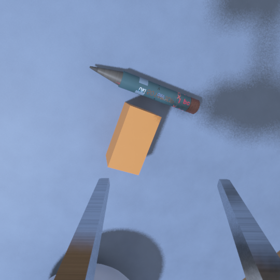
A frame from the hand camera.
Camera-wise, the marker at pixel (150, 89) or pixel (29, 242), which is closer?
the marker at pixel (150, 89)
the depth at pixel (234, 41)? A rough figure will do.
24 centimeters
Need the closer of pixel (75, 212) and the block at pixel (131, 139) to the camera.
the block at pixel (131, 139)
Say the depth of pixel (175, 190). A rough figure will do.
28 centimeters
